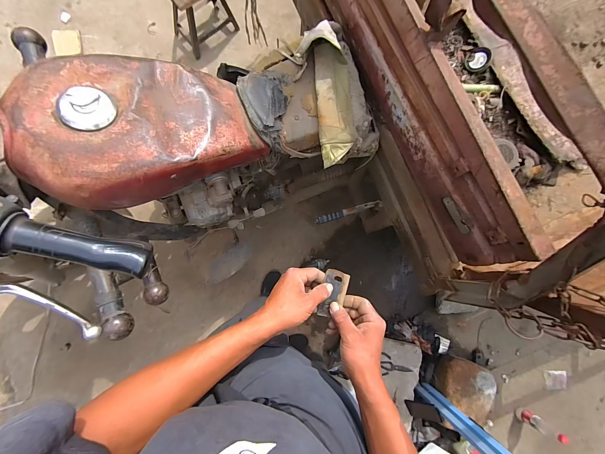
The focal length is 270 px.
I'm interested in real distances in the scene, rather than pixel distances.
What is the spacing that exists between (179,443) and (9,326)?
1740 mm

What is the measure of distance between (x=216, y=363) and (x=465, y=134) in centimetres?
56.8

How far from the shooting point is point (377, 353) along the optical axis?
42.5 centimetres

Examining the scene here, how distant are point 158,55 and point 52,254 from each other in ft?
5.314

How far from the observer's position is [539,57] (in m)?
0.354

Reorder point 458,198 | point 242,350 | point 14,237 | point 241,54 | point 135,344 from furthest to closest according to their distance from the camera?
point 241,54
point 135,344
point 458,198
point 242,350
point 14,237

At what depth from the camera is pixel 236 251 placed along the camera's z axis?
1.117 meters

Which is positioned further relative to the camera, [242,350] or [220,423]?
[242,350]

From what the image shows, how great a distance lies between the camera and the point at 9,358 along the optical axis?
132.0cm

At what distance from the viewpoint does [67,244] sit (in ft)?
0.960

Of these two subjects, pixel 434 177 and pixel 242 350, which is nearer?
pixel 242 350

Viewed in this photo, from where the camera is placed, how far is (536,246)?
0.480 meters

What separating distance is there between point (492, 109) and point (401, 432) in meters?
0.918

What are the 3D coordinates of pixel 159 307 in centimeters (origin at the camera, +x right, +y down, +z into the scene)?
(-69.0, 39.1, 133.3)

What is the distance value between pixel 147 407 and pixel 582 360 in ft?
6.427

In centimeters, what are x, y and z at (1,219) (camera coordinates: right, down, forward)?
(-29.8, -0.8, 27.2)

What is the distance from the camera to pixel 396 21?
21.43 inches

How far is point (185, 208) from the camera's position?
3.211 feet

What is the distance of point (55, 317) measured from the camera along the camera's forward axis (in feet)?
4.352

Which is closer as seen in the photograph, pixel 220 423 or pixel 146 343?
pixel 220 423

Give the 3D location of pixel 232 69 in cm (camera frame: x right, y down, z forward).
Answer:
(-27.0, -60.7, 105.7)

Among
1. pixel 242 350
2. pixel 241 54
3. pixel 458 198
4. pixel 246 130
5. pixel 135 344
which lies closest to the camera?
pixel 242 350

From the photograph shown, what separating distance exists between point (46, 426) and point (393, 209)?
2.828 ft
